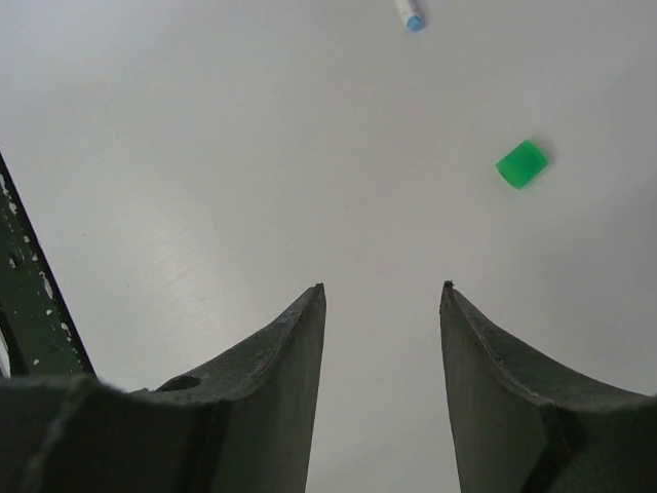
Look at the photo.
fingertips to the white pen: 290 millimeters.
